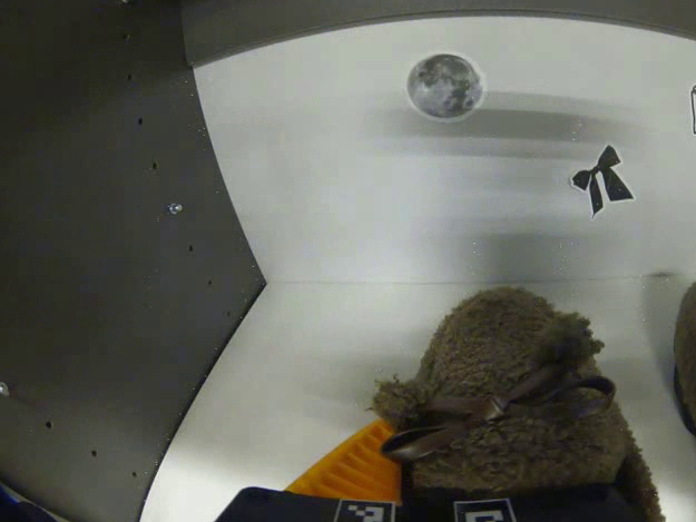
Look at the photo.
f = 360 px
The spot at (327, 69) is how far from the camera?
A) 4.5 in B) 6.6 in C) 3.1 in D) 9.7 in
B

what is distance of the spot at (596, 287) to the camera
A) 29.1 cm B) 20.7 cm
B

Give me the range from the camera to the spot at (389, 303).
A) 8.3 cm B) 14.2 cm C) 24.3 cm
C

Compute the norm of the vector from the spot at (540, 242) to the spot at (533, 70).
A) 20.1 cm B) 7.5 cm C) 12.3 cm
C

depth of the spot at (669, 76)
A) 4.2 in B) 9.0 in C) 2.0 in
A

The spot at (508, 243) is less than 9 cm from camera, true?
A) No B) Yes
A

